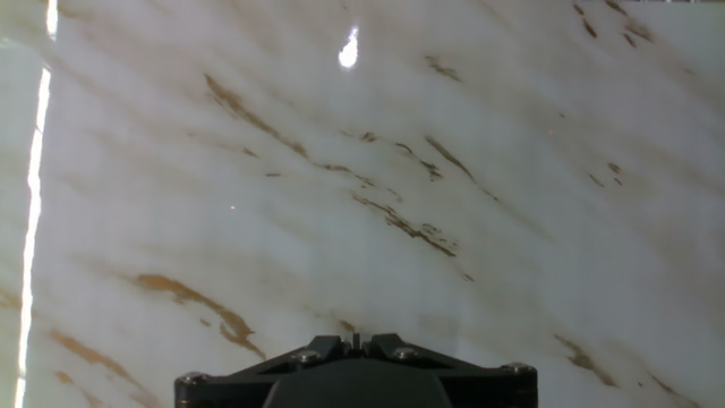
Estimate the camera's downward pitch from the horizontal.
87°
